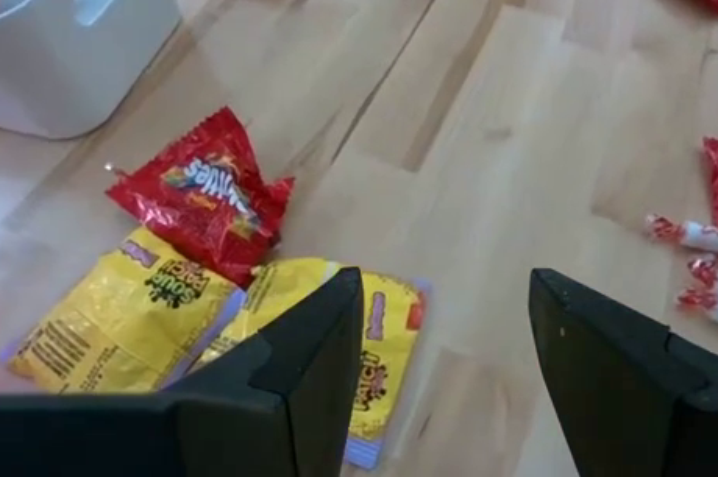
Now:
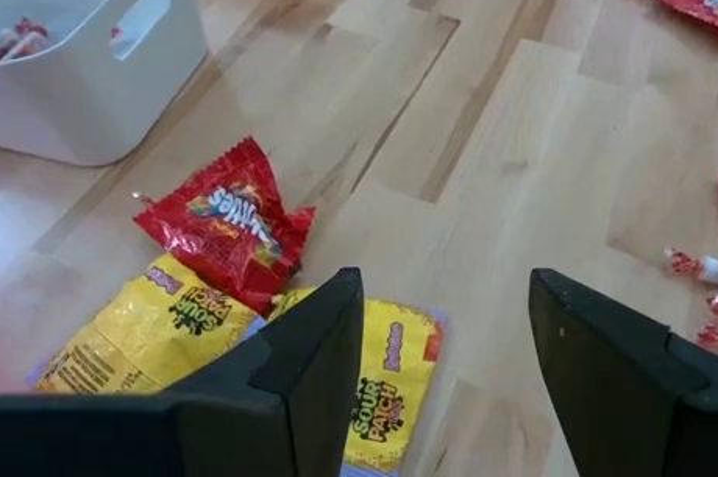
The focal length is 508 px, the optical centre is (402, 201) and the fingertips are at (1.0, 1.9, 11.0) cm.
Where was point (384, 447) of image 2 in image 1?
[368, 415]
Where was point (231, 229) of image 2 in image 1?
[209, 201]
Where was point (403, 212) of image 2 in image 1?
[385, 182]
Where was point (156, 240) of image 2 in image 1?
[131, 213]
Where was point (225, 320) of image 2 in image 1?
[203, 292]
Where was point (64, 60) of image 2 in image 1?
[24, 24]
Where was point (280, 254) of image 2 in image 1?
[259, 225]
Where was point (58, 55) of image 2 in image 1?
[17, 19]
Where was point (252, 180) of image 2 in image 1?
[228, 150]
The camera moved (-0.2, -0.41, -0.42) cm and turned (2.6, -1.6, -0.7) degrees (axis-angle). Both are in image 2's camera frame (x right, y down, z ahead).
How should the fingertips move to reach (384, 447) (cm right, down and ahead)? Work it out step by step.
In image 1: (368, 415)
Lens distortion: small
Corrected for the turn = (368, 415) rotated by (-2.6, 1.6, 0.7) degrees = (379, 442)
Disparity in x = 379 − 384 = -5 px, too small to triangulate
Depth ≈ 19.7 cm
Right of the camera = (x − centre x) × depth / focal length = (384 − 402) × 19.7 / 508 = -0.7 cm
Down from the camera = (y − centre y) × depth / focal length = (447 − 201) × 19.7 / 508 = 9.5 cm
From the fingertips = (right, down, depth) − fingertips = (-0.7, 9.5, 19.7) − (1.0, 1.9, 11.0) = (-1.7, 7.6, 8.7) cm
Would the fingertips close on that exact spot? no
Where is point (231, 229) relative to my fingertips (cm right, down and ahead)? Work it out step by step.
In image 1: (209, 201)
Lens distortion: small
Corrected for the turn = (209, 201) rotated by (-2.6, 1.6, 0.7) degrees = (225, 222)
Disparity in y = 222 − 229 = -7 px, too small to triangulate
Depth ≈ 23.8 cm
Right of the camera = (x − centre x) × depth / focal length = (231 − 402) × 23.8 / 508 = -8.0 cm
Down from the camera = (y − centre y) × depth / focal length = (229 − 201) × 23.8 / 508 = 1.3 cm
From the fingertips = (right, down, depth) − fingertips = (-8.0, 1.3, 23.8) − (1.0, 1.9, 11.0) = (-9.0, -0.6, 12.8) cm
Would the fingertips close on that exact spot? no
